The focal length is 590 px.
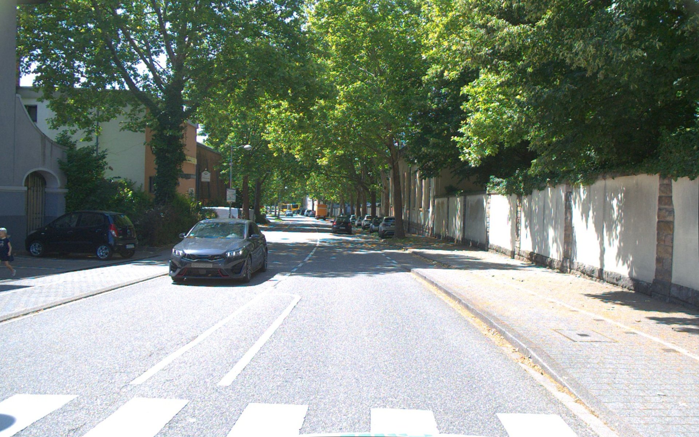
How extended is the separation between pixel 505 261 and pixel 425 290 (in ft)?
28.6

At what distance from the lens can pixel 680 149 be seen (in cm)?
997

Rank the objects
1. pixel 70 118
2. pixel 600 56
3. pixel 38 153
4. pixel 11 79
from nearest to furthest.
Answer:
pixel 600 56
pixel 11 79
pixel 38 153
pixel 70 118

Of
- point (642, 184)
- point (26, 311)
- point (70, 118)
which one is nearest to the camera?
point (26, 311)

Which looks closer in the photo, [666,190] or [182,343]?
[182,343]

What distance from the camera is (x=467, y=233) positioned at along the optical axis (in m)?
31.4

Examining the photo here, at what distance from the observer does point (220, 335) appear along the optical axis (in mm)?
7582

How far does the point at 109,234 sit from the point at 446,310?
43.4 feet

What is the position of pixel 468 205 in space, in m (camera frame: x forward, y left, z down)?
(31.48, -6.07, -0.47)

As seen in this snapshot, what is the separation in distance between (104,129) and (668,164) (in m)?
28.9

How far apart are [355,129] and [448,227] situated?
28.2 ft

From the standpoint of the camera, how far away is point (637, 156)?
507 inches

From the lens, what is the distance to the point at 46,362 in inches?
239

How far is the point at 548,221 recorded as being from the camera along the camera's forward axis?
18.1 metres

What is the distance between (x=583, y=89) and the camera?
10.9m

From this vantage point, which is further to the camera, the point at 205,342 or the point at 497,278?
the point at 497,278

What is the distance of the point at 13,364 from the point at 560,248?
13863 millimetres

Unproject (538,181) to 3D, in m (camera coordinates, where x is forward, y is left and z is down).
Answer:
(19.05, -5.95, -1.02)

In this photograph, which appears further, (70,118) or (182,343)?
(70,118)

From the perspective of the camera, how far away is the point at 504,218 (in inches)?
940

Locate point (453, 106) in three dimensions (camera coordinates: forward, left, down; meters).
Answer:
(31.36, -5.22, -5.52)

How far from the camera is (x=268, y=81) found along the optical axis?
21678 millimetres

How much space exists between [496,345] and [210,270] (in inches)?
315
